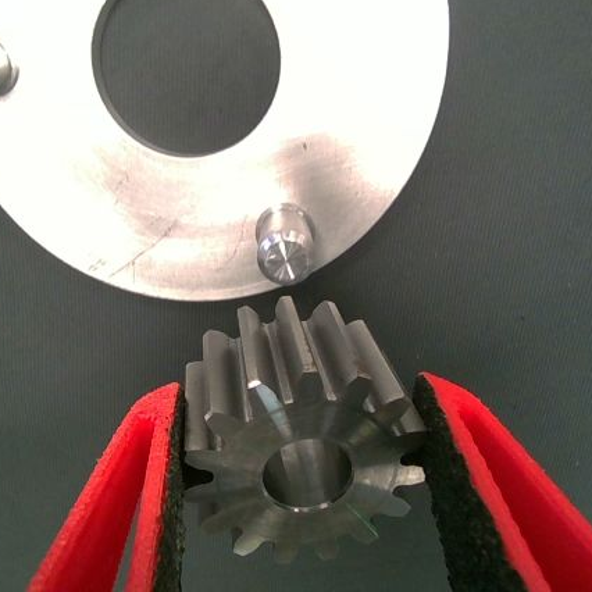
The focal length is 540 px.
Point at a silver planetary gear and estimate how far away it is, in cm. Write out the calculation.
Position in the image: (303, 418)
Edge pixels: (186, 429), (424, 429)
Size in the image = 424 − 186 = 238 px
Real size ≈ 3.8 cm
Distance = focal length × real size ÷ size in the image = 540 × 3.8 ÷ 238 = 8.6 cm
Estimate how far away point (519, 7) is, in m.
0.14
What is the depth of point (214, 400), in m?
0.08
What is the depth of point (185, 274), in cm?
16.5
